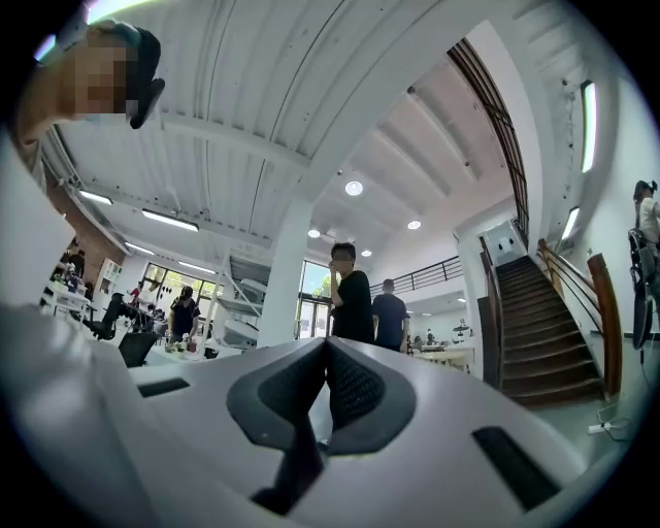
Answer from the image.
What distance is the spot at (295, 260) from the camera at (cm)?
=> 144.7 centimeters or so.
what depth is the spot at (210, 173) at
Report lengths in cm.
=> It's roughly 162.6 centimeters from the lens.
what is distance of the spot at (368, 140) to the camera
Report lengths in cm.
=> Approximately 404.7 centimeters.
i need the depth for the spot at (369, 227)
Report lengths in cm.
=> Its depth is about 736.2 centimeters.
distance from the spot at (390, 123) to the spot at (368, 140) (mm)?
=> They're about 855 millimeters apart.
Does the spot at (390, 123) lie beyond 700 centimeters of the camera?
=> No.
